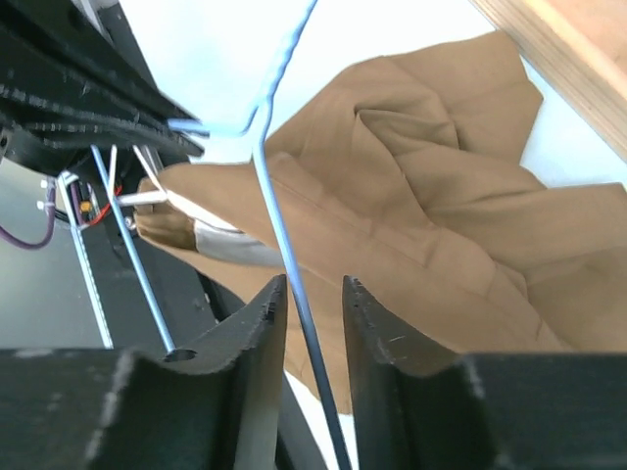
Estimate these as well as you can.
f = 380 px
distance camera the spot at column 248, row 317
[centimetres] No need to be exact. About 10 centimetres.
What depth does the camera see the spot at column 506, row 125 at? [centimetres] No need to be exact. About 35 centimetres.
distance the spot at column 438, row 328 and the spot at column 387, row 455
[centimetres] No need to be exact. About 19 centimetres.
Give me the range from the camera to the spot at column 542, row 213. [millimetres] About 295 millimetres.
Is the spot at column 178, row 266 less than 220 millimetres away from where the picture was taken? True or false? False.
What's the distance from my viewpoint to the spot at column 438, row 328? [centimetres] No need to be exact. About 24 centimetres.
